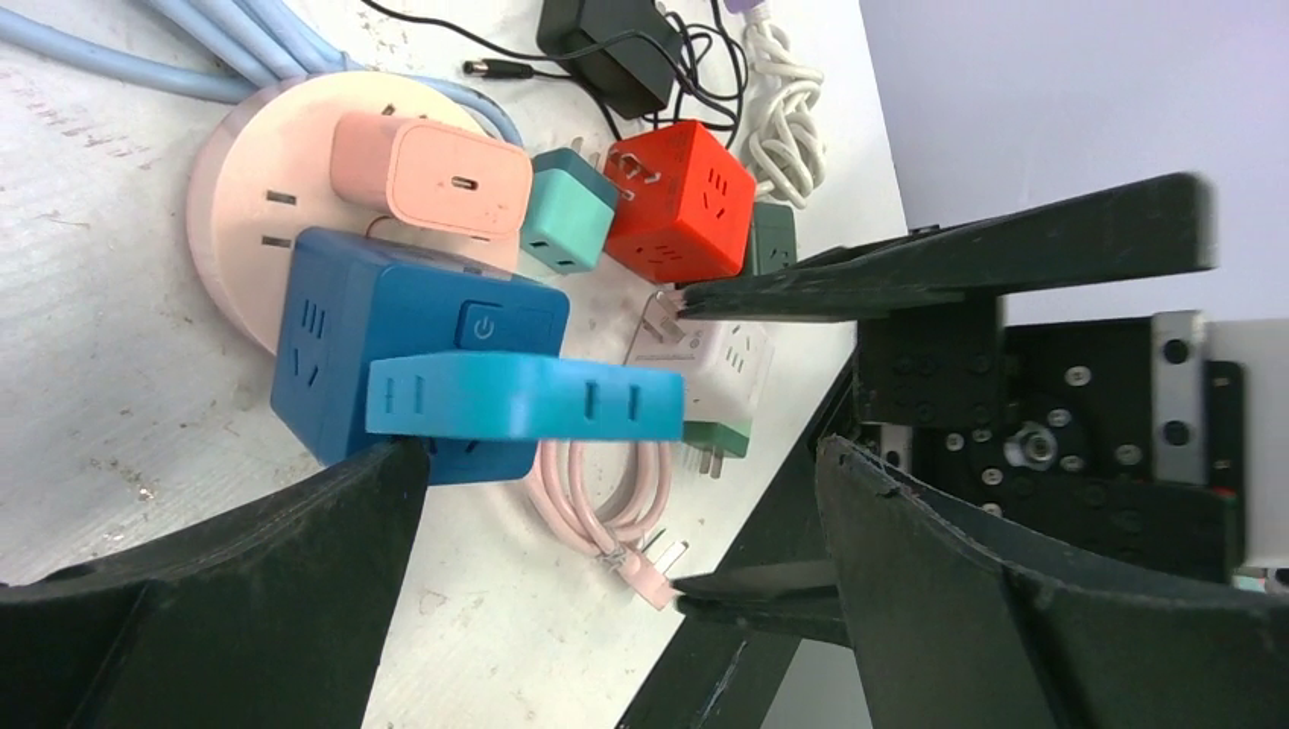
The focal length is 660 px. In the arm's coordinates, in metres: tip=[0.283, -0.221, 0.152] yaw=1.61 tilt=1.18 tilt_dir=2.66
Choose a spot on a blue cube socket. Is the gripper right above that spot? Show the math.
Blue cube socket: at (575, 193)
Where the gripper would land: (497, 438)
Offset right in the image ~ 0.095 m
Offset up in the image ~ 0.104 m
Image right, in the arm's axes = (cos(yaw), sin(yaw)) = (cos(1.61), sin(1.61)) = (-0.039, 0.999)
Image up, in the arm's axes = (-sin(yaw), cos(yaw)) = (-0.999, -0.039)
Move = offset right * image right + offset up * image up = 0.095 * (-0.039, 0.999) + 0.104 * (-0.999, -0.039) = (-0.108, 0.091) m
Target = tip + move = (0.283, -0.221) + (-0.108, 0.091) = (0.175, -0.130) m
Length of the move = sqrt((-0.108)**2 + 0.091**2) = 0.141 m
Lined up (within 0.02 m)? 0.141 >= 0.02, so no
